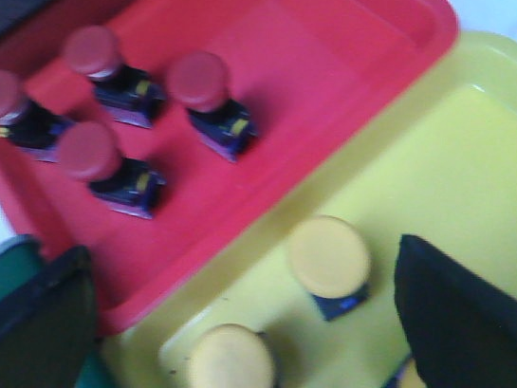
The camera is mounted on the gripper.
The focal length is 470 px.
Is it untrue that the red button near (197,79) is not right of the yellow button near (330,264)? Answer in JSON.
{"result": "no"}

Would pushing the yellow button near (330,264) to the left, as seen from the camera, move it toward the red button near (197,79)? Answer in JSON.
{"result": "yes"}

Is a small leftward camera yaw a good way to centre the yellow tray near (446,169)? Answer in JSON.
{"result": "no"}

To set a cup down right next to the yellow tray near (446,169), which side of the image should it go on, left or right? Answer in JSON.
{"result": "right"}

